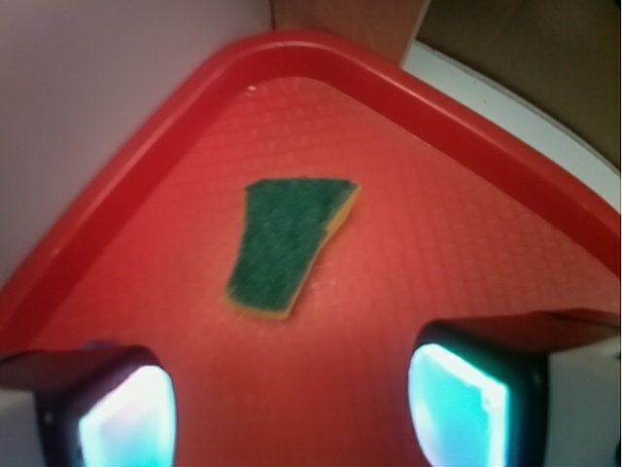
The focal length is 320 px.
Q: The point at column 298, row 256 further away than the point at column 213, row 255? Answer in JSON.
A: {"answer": false}
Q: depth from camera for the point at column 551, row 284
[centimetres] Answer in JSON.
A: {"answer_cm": 14.2}
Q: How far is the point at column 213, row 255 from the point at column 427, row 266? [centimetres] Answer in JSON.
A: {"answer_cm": 9.8}
